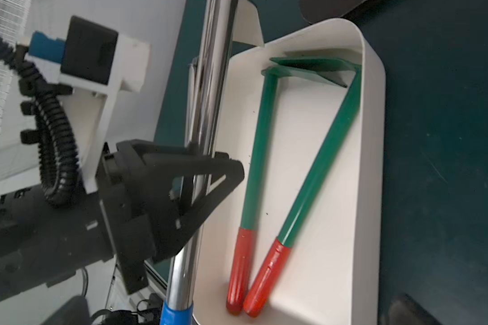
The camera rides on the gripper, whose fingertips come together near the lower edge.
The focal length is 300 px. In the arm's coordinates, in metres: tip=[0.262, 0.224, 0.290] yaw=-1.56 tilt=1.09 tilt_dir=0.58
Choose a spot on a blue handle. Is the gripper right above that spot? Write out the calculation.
Blue handle: pixel (176, 321)
Where the gripper would land: (456, 289)
Offset right in the image ≈ -0.148 m
Offset up in the image ≈ -0.021 m
Image right, in the arm's axes = (cos(yaw), sin(yaw)) = (cos(-1.56), sin(-1.56)) = (0.011, -1.000)
Image up, in the arm's axes = (-sin(yaw), cos(yaw)) = (1.000, 0.011)
Move = offset right * image right + offset up * image up = -0.148 * (0.011, -1.000) + (-0.021) * (1.000, 0.011) = (-0.023, 0.148) m
New position = tip + move = (0.262, 0.224) + (-0.023, 0.148) = (0.239, 0.372) m
Distance to move = sqrt((-0.023)^2 + 0.148^2) = 0.150 m
Lined up (within 0.02 m)? 0.150 >= 0.02, so no
